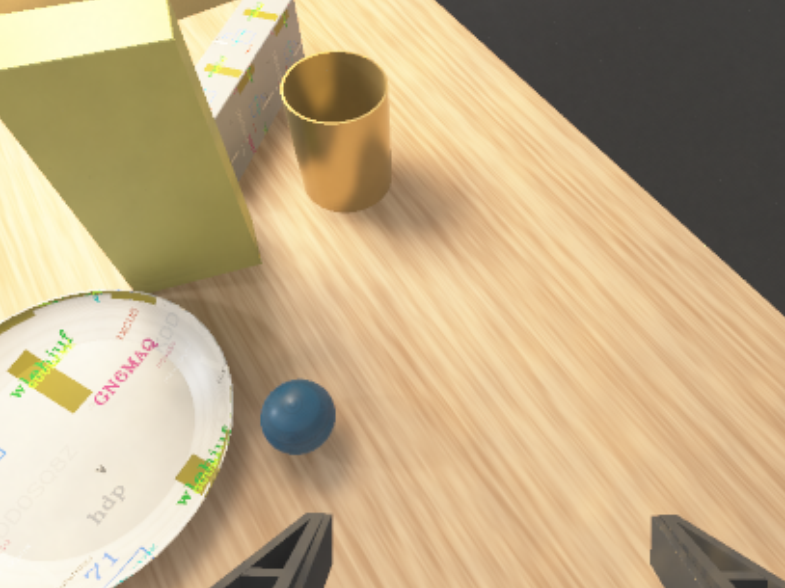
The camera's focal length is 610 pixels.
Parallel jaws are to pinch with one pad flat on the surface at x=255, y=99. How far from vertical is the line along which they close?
90 degrees
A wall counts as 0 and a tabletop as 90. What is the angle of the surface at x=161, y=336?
64 degrees
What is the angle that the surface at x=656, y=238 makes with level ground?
0 degrees
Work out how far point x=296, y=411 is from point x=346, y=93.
0.29 metres
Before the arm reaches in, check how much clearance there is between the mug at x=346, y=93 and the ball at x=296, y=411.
0.17 metres
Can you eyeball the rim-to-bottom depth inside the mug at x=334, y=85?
0.11 metres
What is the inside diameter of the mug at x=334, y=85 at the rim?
0.08 metres
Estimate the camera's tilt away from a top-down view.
29 degrees
